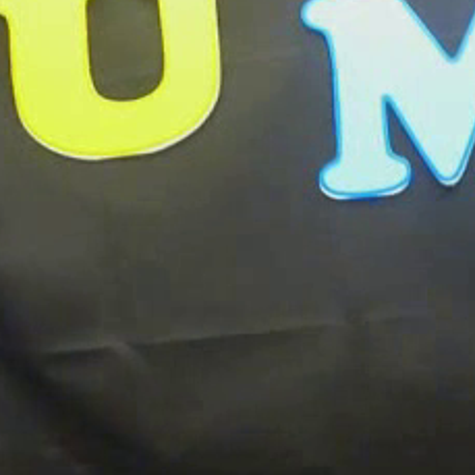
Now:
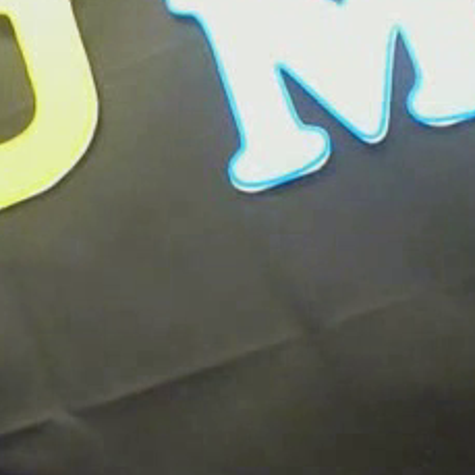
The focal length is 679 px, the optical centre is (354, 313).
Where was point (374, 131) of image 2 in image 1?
[450, 175]
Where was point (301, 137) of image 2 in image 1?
[388, 164]
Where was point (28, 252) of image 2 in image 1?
[124, 199]
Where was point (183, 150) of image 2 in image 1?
[285, 147]
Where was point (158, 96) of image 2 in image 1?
[275, 95]
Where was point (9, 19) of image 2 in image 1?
out of view
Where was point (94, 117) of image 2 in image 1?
[213, 98]
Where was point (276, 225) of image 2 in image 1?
[347, 229]
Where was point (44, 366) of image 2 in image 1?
[113, 304]
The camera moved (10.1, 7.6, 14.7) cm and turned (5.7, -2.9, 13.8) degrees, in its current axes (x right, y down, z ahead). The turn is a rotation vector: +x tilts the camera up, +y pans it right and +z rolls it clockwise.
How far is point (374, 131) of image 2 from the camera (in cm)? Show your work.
Same point in image 1: (450, 175)
Lens distortion: too large to triangulate
Estimated depth ≈ 70.9 cm
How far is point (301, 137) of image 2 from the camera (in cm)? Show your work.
Same point in image 1: (388, 164)
Lens distortion: too large to triangulate
Estimated depth ≈ 71.0 cm
